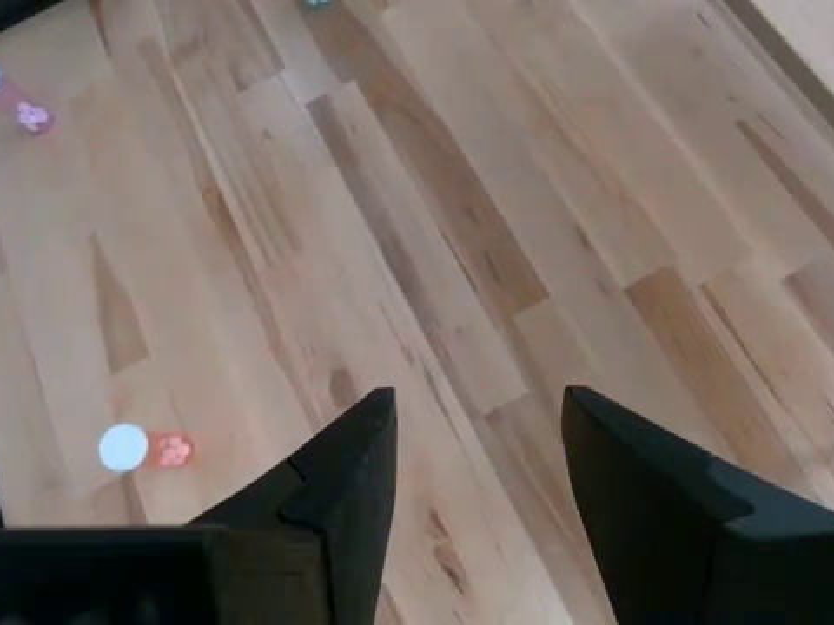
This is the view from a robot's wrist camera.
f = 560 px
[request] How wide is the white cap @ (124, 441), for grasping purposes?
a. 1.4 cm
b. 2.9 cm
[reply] b.
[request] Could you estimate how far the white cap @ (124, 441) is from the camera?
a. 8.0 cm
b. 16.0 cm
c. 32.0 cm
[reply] c.
